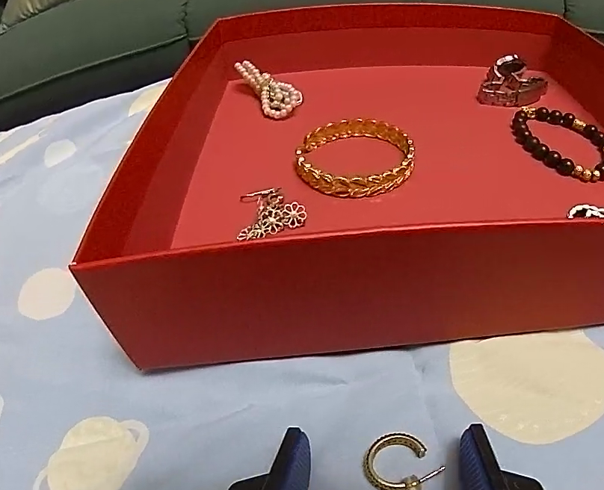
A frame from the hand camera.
Question: Please tell me the depth of the spot at pixel 210,172 as seen from the camera. Roughly is fine.
Answer: about 23 cm

Question: Does the spot at pixel 487,325 lie beyond 20 cm of the camera? Reply YES or NO.
Answer: NO

Question: In terms of depth, which comes first from the camera: the spot at pixel 375,49 or the spot at pixel 288,453?
Answer: the spot at pixel 288,453

Question: I'd like the distance from the camera to the spot at pixel 483,464. Roughly is fine.
Answer: about 9 cm

Question: How far off is the spot at pixel 556,482 from whoever took this picture? Roughly is fine.
Answer: about 10 cm

Question: What's the spatial distance between the desk seen at 13,394 and the red tray seen at 431,296? Roughly is fine.
Answer: about 16 cm

Question: Please tell me the depth of the spot at pixel 568,205 as seen from the camera. Roughly is fine.
Answer: about 18 cm

